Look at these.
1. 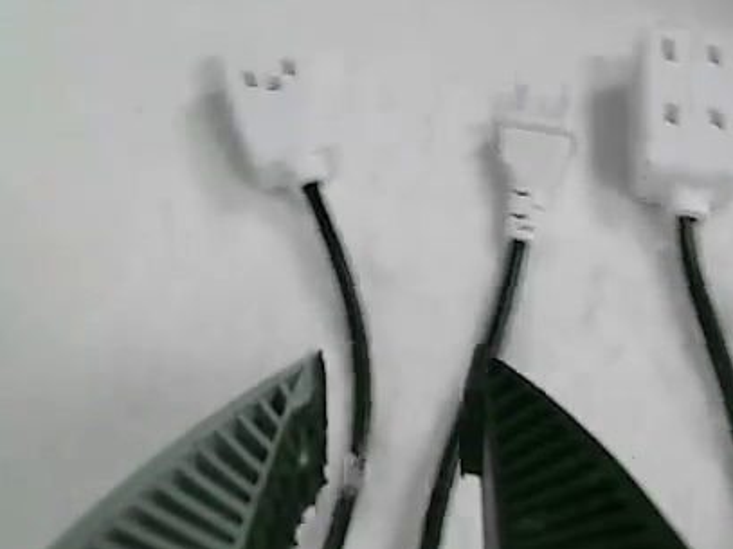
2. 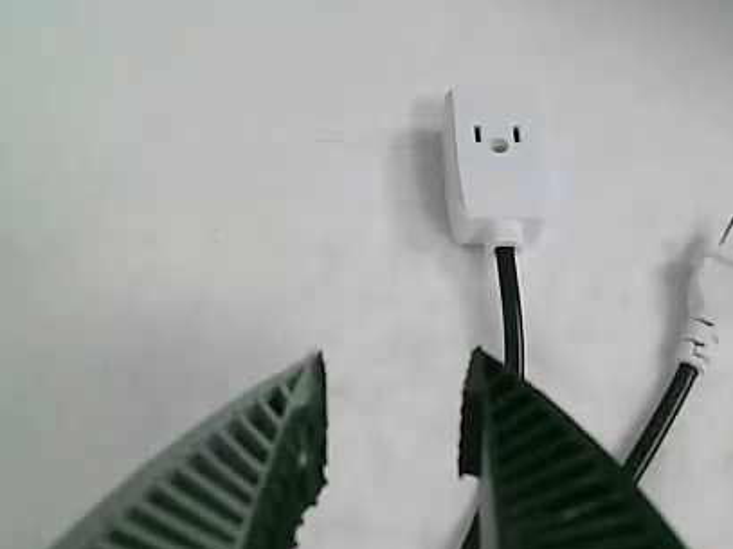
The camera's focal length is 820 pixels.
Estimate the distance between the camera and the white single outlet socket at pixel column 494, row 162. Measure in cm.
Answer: I'd estimate 21.4 centimetres.
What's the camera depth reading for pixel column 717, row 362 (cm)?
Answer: I'd say 21.3 centimetres.
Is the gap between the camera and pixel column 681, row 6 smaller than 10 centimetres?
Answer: No.
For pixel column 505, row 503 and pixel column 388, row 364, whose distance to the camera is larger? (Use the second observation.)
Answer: Farther: pixel column 388, row 364
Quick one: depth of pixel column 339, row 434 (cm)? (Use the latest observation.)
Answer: Roughly 19.6 centimetres.
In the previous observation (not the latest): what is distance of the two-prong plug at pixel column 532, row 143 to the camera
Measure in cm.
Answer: Approximately 21.4 centimetres.
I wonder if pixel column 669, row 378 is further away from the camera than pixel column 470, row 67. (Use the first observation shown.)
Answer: No.
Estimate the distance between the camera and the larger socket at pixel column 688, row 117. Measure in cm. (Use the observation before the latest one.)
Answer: Depth: 20.2 centimetres.
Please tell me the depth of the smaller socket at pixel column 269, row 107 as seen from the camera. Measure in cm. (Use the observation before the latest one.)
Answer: Around 20.5 centimetres.
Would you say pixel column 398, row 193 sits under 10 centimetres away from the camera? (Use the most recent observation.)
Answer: No.
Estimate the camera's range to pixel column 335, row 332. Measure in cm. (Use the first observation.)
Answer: It's about 19.9 centimetres away.
